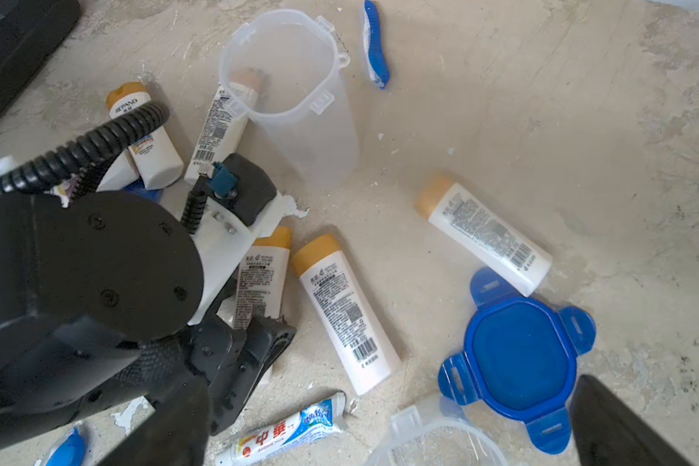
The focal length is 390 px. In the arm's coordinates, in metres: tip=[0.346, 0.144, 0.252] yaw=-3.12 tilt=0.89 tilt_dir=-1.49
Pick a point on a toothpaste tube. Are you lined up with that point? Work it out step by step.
Toothpaste tube: at (285, 431)
Where the gripper would land if lowered vertically: (410, 378)
Error right in the picture ≈ -0.093 m
Error up in the picture ≈ -0.034 m
Picture right, in the arm's axes = (cos(yaw), sin(yaw)) = (cos(-3.12), sin(-3.12)) = (-1.000, -0.022)
Picture up, in the arm's axes = (-sin(yaw), cos(yaw)) = (0.022, -1.000)
Move = error right * picture right + error up * picture up = -0.093 * (-1.000, -0.022) + (-0.034) * (0.022, -1.000) = (0.092, 0.036) m
Goal = tip + move = (0.346, 0.144) + (0.092, 0.036) = (0.438, 0.180) m
Distance to move = sqrt(0.092^2 + 0.036^2) = 0.099 m
Lined up (within 0.02 m)? 0.099 >= 0.02, so no
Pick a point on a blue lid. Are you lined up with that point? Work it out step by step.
Blue lid: at (518, 359)
Where the gripper would land if lowered vertically: (410, 378)
Error right in the picture ≈ 0.086 m
Error up in the picture ≈ 0.013 m
Picture right, in the arm's axes = (cos(yaw), sin(yaw)) = (cos(-3.12), sin(-3.12)) = (-1.000, -0.022)
Picture up, in the arm's axes = (-sin(yaw), cos(yaw)) = (0.022, -1.000)
Move = error right * picture right + error up * picture up = 0.086 * (-1.000, -0.022) + 0.013 * (0.022, -1.000) = (-0.086, -0.015) m
Goal = tip + move = (0.346, 0.144) + (-0.086, -0.015) = (0.260, 0.129) m
Distance to move = sqrt((-0.086)^2 + (-0.015)^2) = 0.087 m
Lined up (within 0.02 m)? 0.087 >= 0.02, so no
